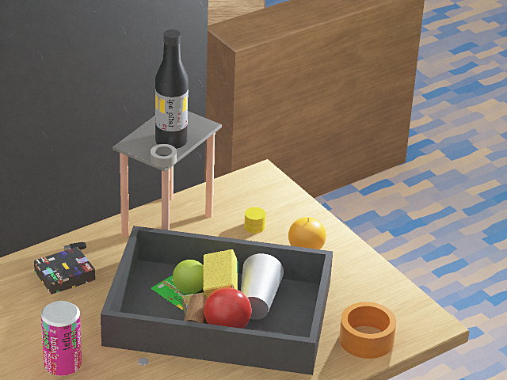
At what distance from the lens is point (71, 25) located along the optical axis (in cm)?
303.3

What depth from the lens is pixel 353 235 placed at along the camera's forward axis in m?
2.99

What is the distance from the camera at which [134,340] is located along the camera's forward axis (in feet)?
8.80

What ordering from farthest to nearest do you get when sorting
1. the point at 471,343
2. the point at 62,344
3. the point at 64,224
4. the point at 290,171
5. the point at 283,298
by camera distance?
1. the point at 290,171
2. the point at 471,343
3. the point at 64,224
4. the point at 283,298
5. the point at 62,344

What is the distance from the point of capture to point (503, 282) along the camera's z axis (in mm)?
4037

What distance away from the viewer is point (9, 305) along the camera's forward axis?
2.78 m

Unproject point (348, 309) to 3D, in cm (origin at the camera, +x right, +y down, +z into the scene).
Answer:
(17.2, 21.5, 273.5)

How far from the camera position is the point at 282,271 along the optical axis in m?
2.81

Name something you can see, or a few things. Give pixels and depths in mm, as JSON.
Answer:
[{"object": "box", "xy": [64, 270], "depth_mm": 2824}, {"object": "bottle", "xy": [171, 94], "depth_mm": 2761}]

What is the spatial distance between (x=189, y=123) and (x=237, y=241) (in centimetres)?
25.0

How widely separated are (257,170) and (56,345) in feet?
2.40

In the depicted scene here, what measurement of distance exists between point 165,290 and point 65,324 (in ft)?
1.00

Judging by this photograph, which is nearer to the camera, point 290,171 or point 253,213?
point 253,213

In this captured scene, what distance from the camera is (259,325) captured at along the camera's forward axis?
9.046ft

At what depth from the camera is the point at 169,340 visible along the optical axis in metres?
2.67

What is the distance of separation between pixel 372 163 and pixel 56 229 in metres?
1.34

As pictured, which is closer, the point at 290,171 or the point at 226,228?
the point at 226,228

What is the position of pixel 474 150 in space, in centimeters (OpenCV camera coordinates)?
(66.2, -12.0, 453.6)
